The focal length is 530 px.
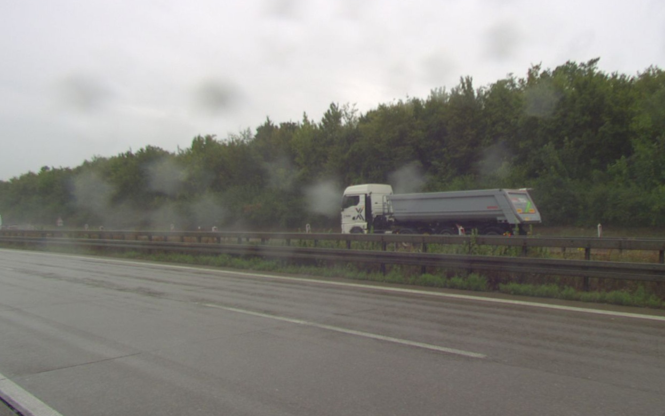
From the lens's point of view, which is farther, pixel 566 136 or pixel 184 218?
pixel 184 218

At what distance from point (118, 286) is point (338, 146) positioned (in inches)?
1696

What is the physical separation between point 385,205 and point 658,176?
16.5 metres

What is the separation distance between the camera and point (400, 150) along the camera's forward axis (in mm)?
45667

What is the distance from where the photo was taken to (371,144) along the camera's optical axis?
155 feet

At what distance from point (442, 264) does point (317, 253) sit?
166 inches

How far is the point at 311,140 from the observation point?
61.4 meters

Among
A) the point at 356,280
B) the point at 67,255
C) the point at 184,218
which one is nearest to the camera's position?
the point at 356,280

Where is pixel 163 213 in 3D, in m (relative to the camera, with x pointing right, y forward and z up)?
(-23.43, 76.31, -0.79)

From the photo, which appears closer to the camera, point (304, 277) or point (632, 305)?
point (632, 305)

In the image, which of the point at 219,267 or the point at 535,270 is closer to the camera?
the point at 535,270

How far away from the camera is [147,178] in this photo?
79.7 meters

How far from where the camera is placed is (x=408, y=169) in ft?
158

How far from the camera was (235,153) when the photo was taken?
6554cm

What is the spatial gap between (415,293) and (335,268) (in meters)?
2.64

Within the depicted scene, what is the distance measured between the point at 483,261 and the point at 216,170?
198ft

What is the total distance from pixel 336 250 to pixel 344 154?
1464 inches

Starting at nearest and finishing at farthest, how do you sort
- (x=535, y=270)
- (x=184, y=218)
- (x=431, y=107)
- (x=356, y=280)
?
(x=535, y=270) < (x=356, y=280) < (x=431, y=107) < (x=184, y=218)

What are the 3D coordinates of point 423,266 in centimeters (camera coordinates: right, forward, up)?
(230, 1331, -145)

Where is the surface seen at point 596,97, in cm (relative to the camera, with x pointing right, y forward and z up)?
(1781, 3469, 727)

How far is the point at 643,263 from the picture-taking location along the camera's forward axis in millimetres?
8989

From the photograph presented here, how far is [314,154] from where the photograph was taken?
59555mm

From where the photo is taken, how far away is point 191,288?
36.5 ft
